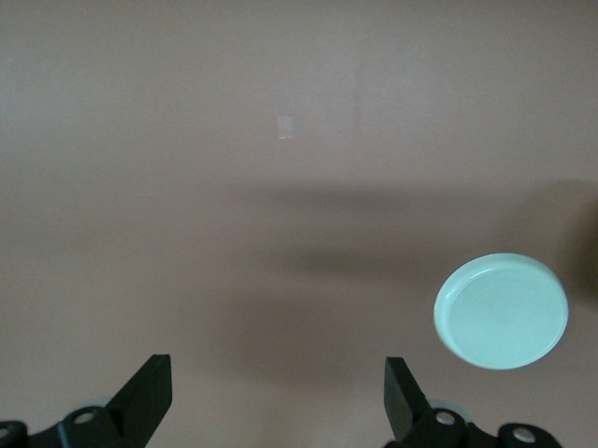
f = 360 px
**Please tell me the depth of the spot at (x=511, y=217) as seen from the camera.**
Roughly 485 millimetres from the viewpoint.

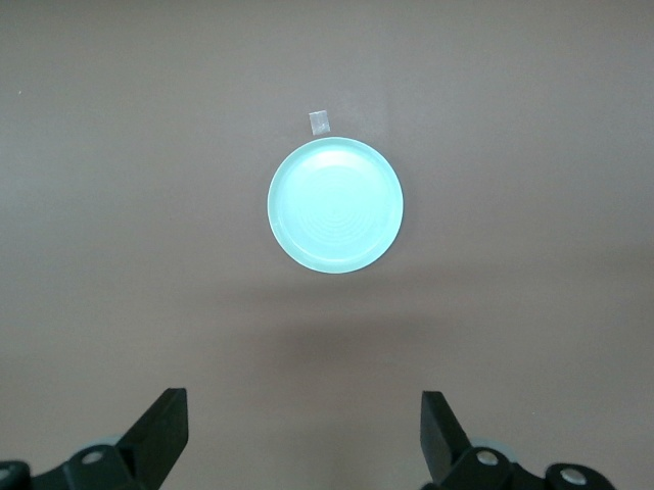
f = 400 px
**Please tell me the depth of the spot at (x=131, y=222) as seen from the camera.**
Roughly 564 millimetres from the viewpoint.

